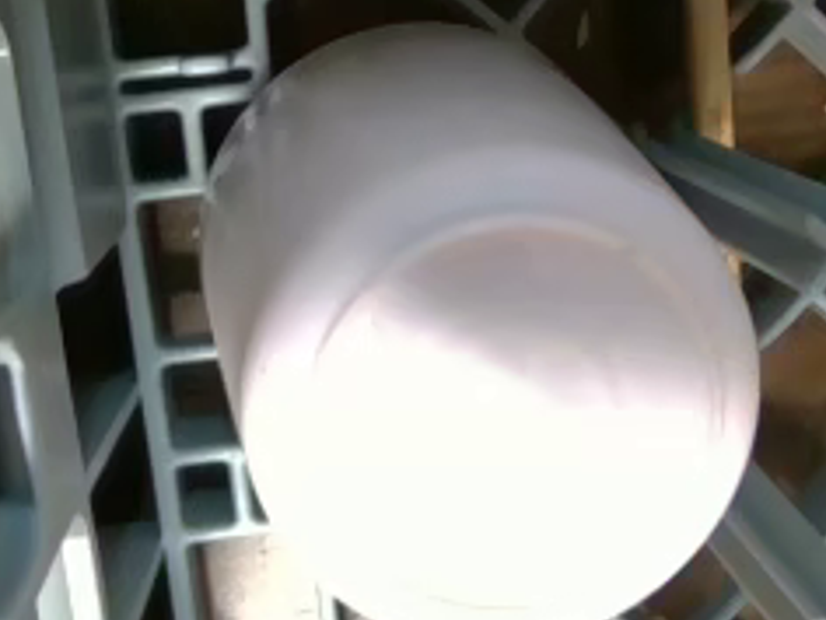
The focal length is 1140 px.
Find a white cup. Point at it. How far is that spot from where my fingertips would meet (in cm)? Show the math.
Where the fingertips would meet: at (400, 611), depth: about 9.5 cm
White cup: at (477, 310), depth: about 11.7 cm
Forward = object depth - fingertip depth = 11.7 - 9.5 = 2.2 cm
Right of the fingertips: about 0.8 cm
Down from the fingertips: about -2.3 cm
Total distance = sqrt(forward^2 + right^2 + down^2) = sqrt(2.2^2 + 0.8^2 + (-2.3)^2) = 3.3 cm
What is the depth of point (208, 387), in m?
0.217
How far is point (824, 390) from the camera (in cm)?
23.9
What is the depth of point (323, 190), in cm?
12.5
